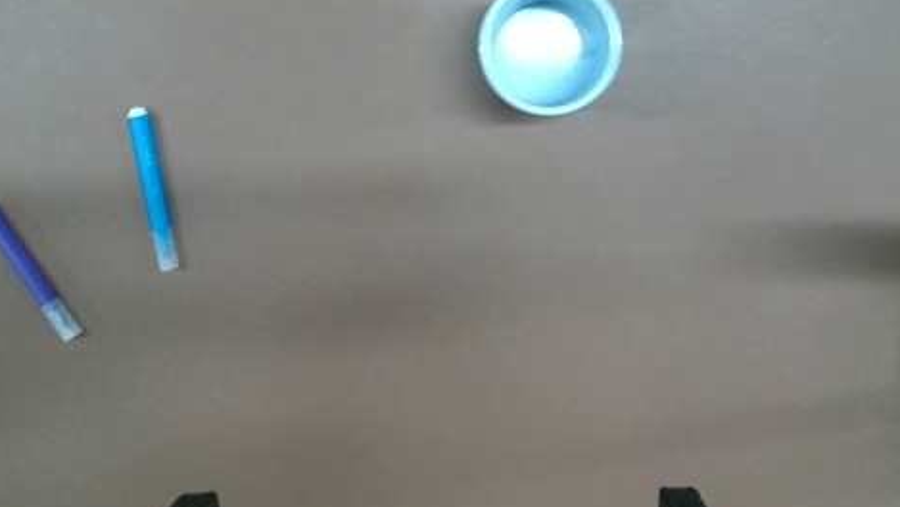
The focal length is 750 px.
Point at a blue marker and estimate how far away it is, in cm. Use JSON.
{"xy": [152, 187], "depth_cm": 59.6}
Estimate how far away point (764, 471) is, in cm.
64.3
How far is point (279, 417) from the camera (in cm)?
64.6
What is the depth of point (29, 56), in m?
0.589
